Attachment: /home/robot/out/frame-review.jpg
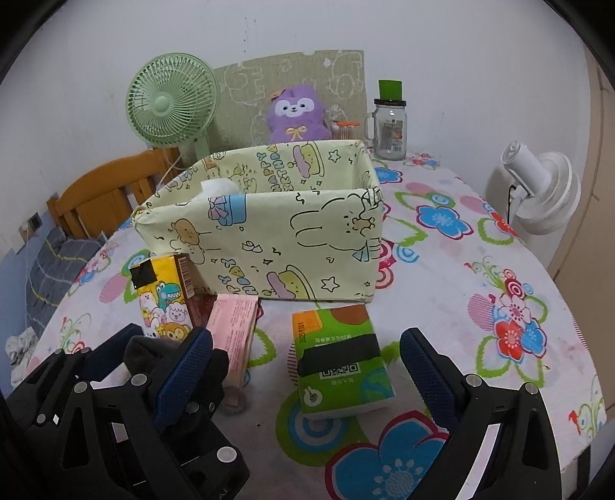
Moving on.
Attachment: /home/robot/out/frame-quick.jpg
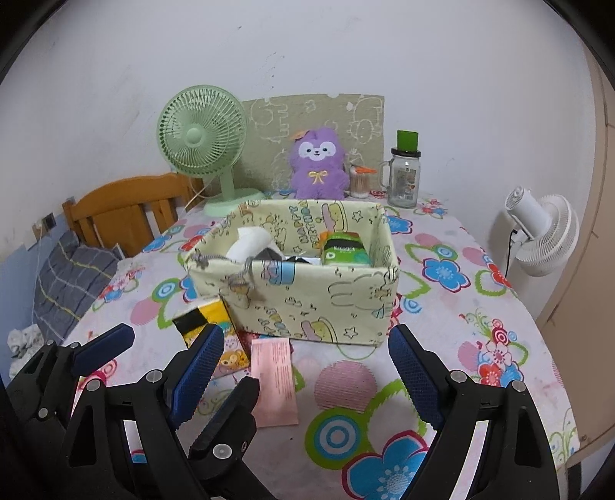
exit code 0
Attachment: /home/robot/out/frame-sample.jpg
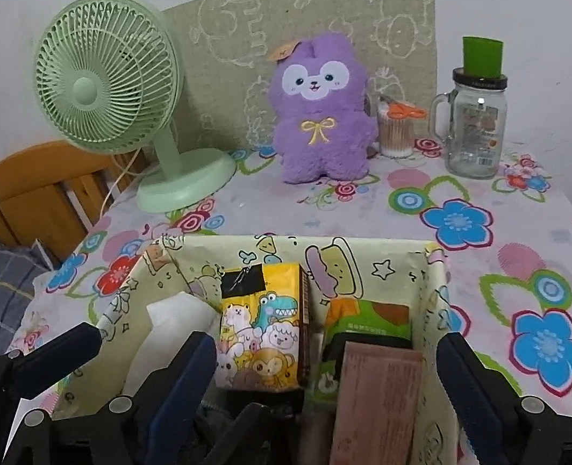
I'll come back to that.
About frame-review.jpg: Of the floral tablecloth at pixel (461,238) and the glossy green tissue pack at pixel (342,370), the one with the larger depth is the floral tablecloth.
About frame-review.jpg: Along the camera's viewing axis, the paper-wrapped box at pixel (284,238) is 6.0 inches out.
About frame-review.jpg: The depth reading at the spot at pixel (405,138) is 16.9 inches.
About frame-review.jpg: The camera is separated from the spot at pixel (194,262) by 7.1 inches.
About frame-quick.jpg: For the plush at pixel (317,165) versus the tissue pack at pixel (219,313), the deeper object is the plush.
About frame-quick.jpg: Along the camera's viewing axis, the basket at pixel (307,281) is 7.3 inches out.
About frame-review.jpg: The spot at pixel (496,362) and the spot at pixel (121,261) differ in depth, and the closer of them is the spot at pixel (496,362).
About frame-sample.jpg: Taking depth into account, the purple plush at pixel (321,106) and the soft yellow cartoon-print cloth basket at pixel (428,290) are 12.1 inches apart.
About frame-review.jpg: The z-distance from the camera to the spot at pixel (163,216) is 5.8 inches.
